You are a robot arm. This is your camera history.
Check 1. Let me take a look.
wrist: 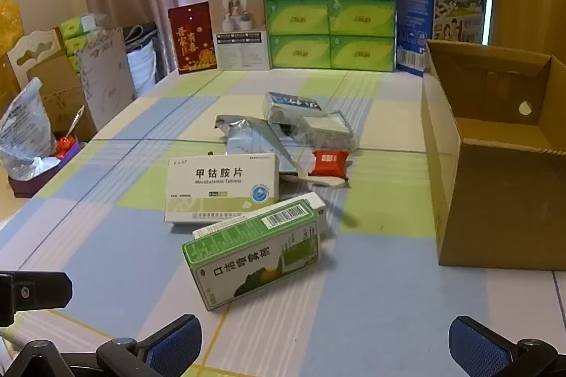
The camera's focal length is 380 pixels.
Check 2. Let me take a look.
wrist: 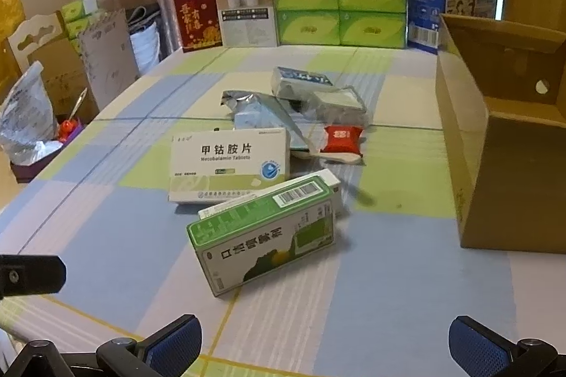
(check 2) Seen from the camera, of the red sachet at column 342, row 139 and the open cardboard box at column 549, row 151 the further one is the red sachet.
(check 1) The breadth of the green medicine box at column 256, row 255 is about 6.1 centimeters.
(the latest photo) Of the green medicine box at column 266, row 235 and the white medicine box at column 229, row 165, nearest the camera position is the green medicine box.
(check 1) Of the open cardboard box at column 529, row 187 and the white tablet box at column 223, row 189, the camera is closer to the open cardboard box.
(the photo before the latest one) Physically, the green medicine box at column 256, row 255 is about 11.3 centimeters in length.
